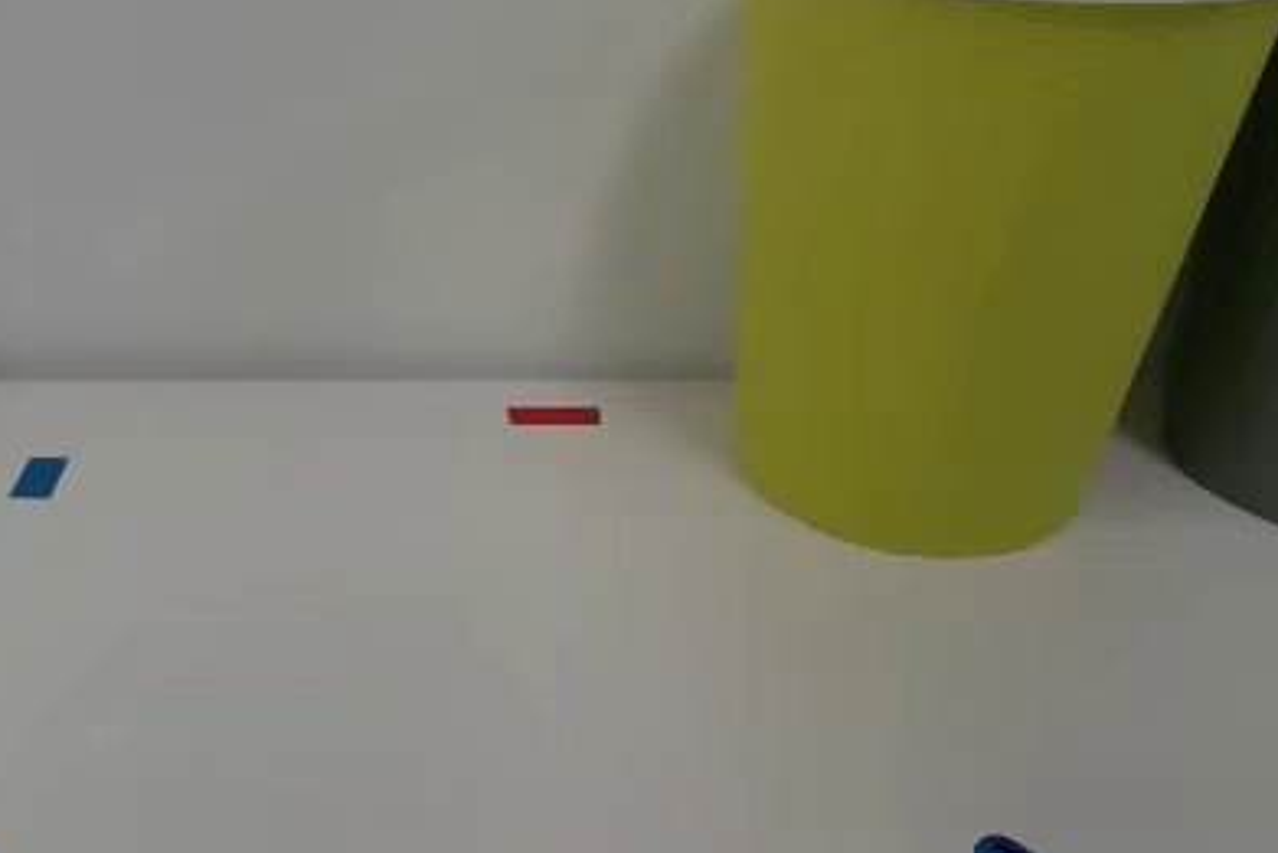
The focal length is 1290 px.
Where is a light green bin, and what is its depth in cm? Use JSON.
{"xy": [975, 259], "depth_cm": 46.0}
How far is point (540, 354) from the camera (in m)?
0.68
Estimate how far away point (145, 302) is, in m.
0.66
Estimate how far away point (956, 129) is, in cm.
43.4
